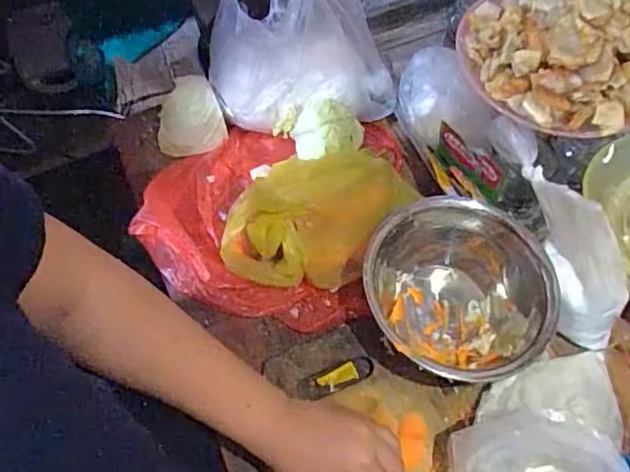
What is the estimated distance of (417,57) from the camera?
649 mm

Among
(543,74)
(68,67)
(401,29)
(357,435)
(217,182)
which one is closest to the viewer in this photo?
(357,435)

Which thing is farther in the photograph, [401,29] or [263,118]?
[401,29]

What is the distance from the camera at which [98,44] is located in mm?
1377

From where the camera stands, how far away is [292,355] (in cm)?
57.5

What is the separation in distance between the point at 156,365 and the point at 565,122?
43.3 cm

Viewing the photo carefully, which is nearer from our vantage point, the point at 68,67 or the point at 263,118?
the point at 263,118

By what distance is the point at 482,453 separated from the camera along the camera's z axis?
44.9cm

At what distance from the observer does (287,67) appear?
1.961 ft

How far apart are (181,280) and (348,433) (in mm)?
250

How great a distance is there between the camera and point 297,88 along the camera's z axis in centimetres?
61.6

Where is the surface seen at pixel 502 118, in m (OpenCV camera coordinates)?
(0.192, -0.122, 0.549)

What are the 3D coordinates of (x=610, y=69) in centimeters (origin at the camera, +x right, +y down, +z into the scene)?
(28.8, -16.3, 51.8)

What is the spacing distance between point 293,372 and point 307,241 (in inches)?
5.21

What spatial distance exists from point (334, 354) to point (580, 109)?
345 millimetres

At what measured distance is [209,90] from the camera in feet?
2.05

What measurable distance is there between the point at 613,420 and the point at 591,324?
87mm

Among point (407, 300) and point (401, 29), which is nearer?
point (407, 300)

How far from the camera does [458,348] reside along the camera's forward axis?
0.56 m

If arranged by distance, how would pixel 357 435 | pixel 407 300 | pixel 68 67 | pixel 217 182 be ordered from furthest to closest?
1. pixel 68 67
2. pixel 217 182
3. pixel 407 300
4. pixel 357 435

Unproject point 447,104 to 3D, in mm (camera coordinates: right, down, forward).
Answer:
(152, -152, 610)

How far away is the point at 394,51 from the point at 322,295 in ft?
1.26

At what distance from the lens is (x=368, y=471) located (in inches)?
18.09
